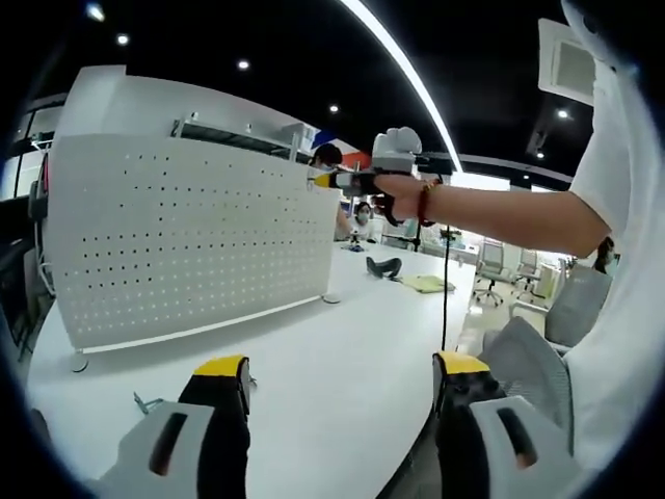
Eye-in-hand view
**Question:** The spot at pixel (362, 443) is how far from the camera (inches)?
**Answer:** 7.8 in.

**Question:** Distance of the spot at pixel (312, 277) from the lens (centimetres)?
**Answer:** 62.8 cm.

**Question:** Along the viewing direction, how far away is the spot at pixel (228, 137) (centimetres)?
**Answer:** 209.3 cm.

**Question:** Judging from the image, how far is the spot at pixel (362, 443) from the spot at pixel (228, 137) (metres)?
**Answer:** 2.817 m.

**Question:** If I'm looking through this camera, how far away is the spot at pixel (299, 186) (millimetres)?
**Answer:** 515 mm.

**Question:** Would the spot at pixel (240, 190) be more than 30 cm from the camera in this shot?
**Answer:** Yes.

